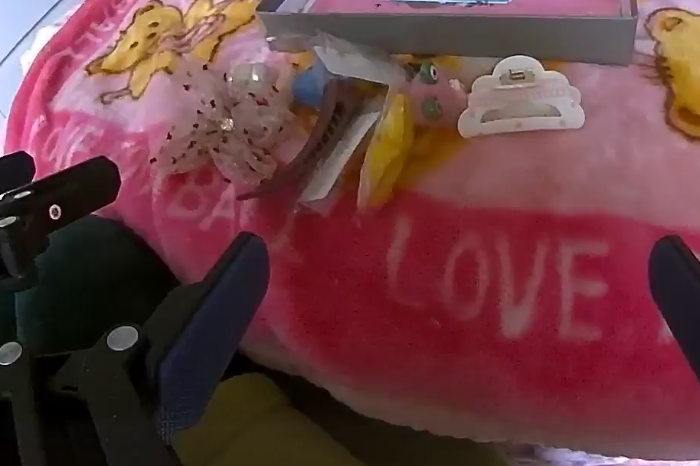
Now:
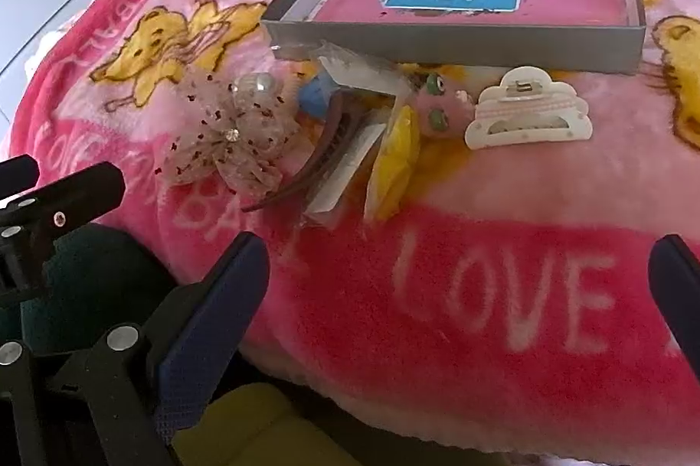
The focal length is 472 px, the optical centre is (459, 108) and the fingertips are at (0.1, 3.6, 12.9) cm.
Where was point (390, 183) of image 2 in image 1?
[383, 171]
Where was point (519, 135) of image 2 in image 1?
[513, 123]
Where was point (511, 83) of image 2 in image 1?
[504, 71]
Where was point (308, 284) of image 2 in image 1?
[301, 272]
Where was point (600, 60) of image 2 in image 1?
[593, 51]
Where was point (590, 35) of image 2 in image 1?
[583, 26]
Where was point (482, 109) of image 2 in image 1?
[475, 97]
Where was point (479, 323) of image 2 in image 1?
[473, 310]
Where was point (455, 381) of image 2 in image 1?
[448, 370]
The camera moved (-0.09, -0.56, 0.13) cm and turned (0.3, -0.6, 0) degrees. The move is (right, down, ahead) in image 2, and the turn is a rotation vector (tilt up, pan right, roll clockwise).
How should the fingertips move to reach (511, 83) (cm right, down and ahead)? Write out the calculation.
Match in image 1: (504, 71)
Lens distortion: too large to triangulate
Depth by eye: about 28.5 cm
Right of the camera = (x - centre x) * depth / focal length = (511 - 459) * 28.5 / 472 = 3.1 cm
Down from the camera = (y - centre y) * depth / focal length = (83 - 108) * 28.5 / 472 = -1.5 cm
Offset = (right, down, depth) - fingertips = (3.1, -1.5, 28.5) - (0.1, 3.6, 12.9) = (3.0, -5.1, 15.6) cm
Would the fingertips close on that exact spot? no
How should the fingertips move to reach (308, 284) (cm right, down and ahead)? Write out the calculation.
Match in image 1: (301, 272)
Lens distortion: too large to triangulate
Depth by eye: about 23.9 cm
Right of the camera: about -8.4 cm
Down from the camera: about 9.7 cm
Offset = (right, down, depth) - fingertips = (-8.4, 9.7, 23.9) - (0.1, 3.6, 12.9) = (-8.5, 6.1, 11.0) cm
Would the fingertips close on that exact spot? no
